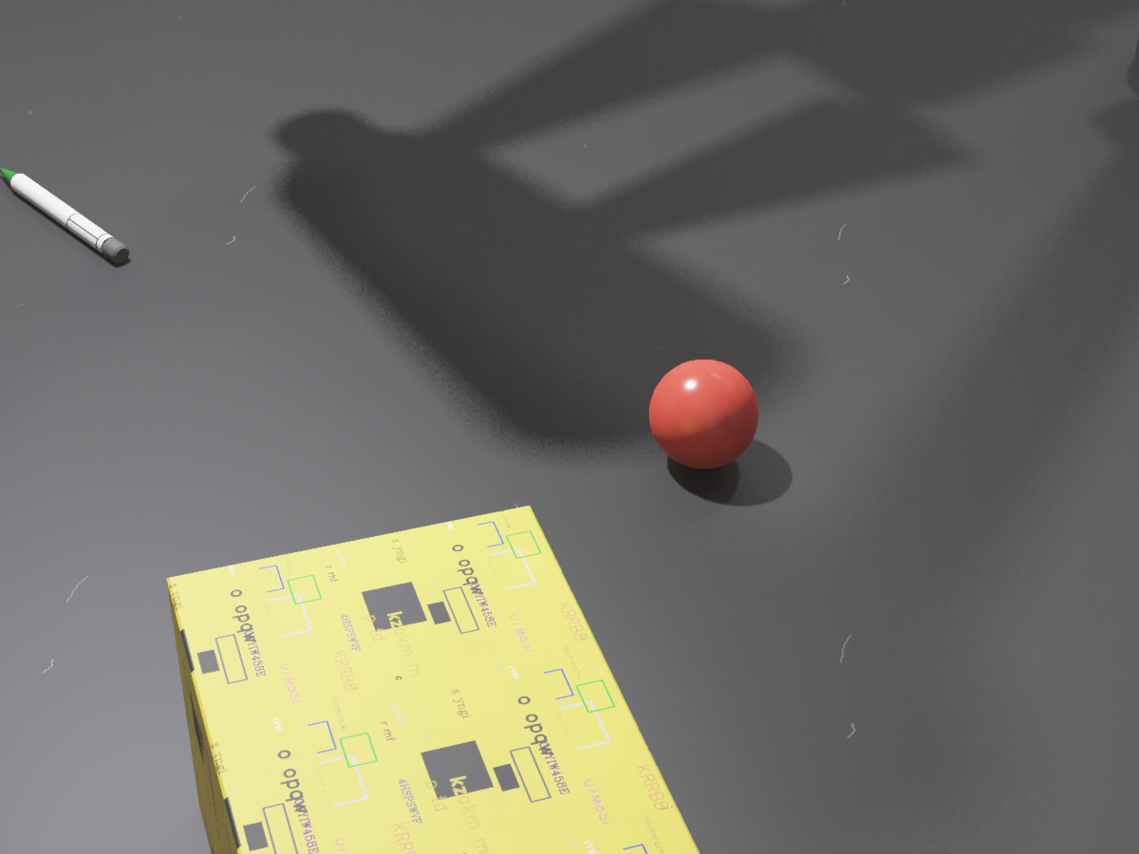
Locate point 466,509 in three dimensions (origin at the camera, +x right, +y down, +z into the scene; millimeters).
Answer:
(-40, 32, 791)

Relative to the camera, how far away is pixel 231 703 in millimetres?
569

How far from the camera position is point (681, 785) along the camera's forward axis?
0.680 metres

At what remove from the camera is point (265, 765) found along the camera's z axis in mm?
551

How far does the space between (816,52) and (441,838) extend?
66.1cm

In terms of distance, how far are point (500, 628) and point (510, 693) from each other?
0.026m

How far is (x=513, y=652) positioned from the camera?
58.6cm

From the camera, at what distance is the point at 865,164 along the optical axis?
3.286 ft

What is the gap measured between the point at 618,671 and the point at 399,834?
20.0 cm

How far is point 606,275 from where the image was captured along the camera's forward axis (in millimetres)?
921

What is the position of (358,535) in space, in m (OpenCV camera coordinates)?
(-0.080, 0.041, 0.778)

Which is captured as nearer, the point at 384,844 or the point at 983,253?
the point at 384,844

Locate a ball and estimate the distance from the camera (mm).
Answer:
(703, 414), 784 mm

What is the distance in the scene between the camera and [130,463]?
31.93 inches

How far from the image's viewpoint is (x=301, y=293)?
0.907 m

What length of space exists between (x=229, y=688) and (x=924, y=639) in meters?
0.275

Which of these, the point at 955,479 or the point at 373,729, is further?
the point at 955,479

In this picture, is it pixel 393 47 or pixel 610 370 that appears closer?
pixel 610 370
